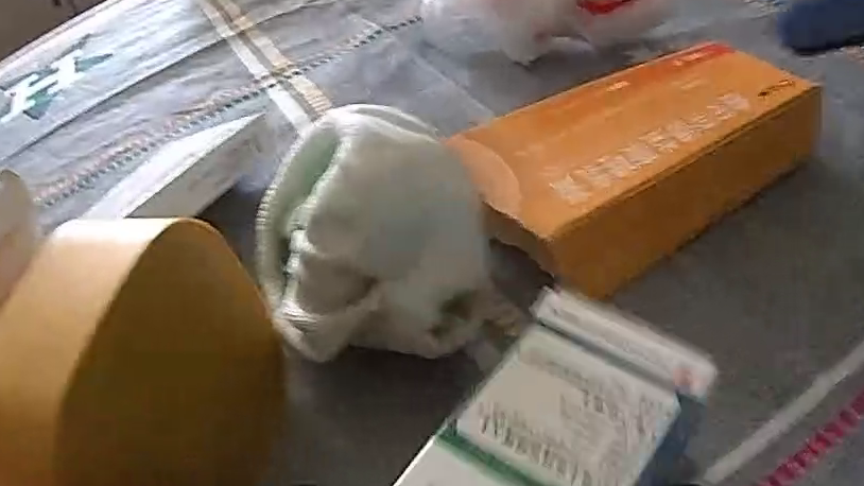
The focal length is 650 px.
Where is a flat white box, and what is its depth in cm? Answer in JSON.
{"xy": [186, 174], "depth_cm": 18.9}
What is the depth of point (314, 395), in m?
0.152
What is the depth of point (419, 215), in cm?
12.3
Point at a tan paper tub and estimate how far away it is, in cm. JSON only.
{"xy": [122, 397], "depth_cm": 9.6}
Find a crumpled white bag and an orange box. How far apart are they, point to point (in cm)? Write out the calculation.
Crumpled white bag: at (377, 238), depth: about 12.2 cm
Orange box: at (642, 163), depth: about 15.6 cm
Difference across the image: about 6.3 cm
Depth difference = 15.6 - 12.2 = 3.4 cm
Distance = sqrt(difference across the image^2 + depth difference^2) = sqrt(6.3^2 + 3.4^2) = 7.2 cm
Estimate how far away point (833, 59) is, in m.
0.226
